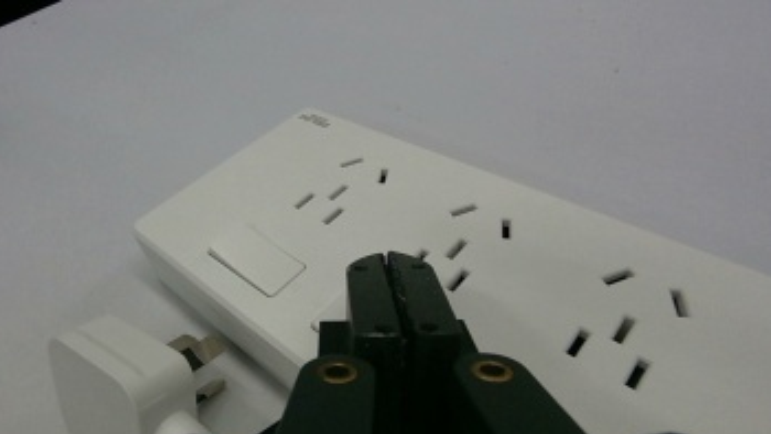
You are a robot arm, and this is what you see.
**For this image, determine the depth of the small white plug adapter seen at [115, 386]. Report lengths in centimetres. No need to be exact. Spell it out.**
Ten centimetres.

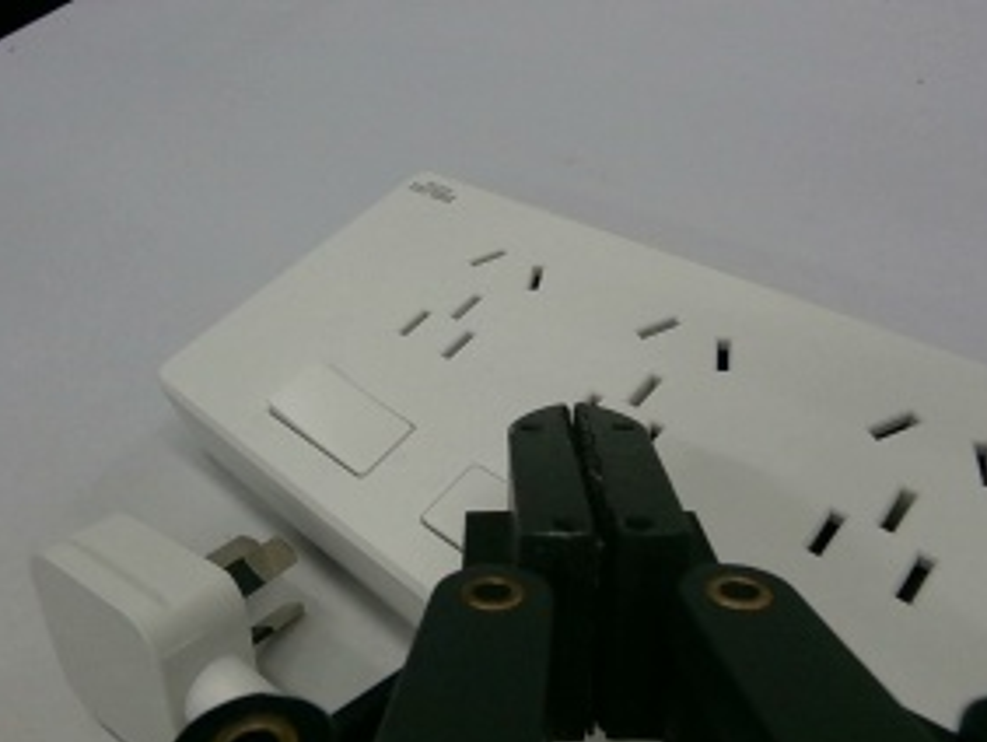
**For this image, determine the depth of the rocker switch seen at [341, 418]. Report lengths in centimetres. No need to be exact. Spell it out.**
Fourteen centimetres.

